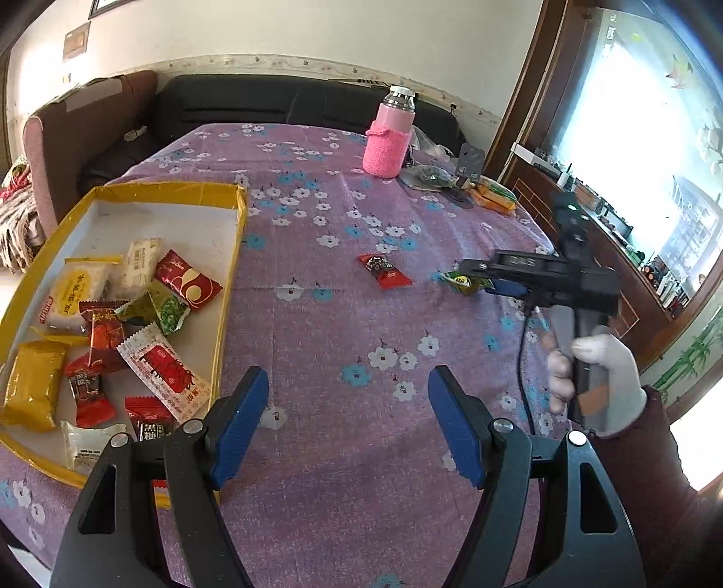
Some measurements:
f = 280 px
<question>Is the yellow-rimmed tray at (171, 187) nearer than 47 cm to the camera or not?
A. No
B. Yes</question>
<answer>B</answer>
